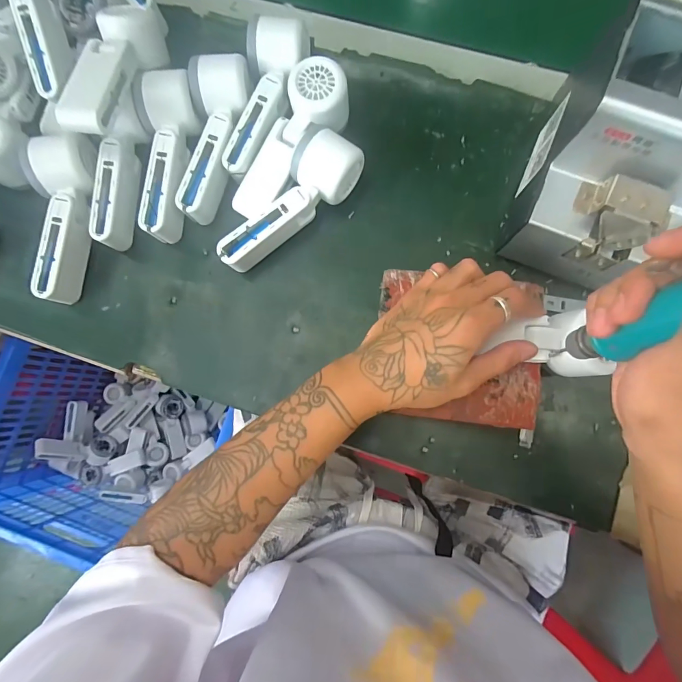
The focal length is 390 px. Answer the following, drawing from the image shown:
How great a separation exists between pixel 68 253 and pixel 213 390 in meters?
0.197

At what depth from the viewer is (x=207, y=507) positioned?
11.19 inches

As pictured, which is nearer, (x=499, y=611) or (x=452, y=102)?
(x=499, y=611)

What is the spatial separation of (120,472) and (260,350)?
813mm

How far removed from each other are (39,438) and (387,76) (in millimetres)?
998

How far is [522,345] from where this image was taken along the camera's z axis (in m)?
0.308

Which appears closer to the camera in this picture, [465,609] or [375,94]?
[465,609]

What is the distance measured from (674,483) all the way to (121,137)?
523 millimetres

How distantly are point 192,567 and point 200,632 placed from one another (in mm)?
42

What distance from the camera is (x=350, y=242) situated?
1.320 ft

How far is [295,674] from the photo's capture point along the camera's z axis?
0.815ft

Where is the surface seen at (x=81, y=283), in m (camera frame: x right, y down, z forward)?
(-0.272, -0.060, 0.408)

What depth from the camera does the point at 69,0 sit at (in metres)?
0.397

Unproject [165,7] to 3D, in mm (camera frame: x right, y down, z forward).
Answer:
(-195, -370, 431)

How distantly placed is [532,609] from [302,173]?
1.773ft

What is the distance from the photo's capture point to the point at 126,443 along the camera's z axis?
3.252ft

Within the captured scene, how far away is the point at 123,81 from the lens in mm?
363

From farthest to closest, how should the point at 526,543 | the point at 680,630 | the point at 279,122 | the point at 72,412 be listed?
the point at 72,412 → the point at 526,543 → the point at 279,122 → the point at 680,630

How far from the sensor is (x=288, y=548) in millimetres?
468

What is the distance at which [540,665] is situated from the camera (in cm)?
30.0

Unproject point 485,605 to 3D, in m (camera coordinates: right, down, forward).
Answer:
(0.132, 0.242, 0.356)

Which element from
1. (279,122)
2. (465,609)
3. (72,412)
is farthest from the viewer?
(72,412)

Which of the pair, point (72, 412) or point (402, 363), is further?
point (72, 412)
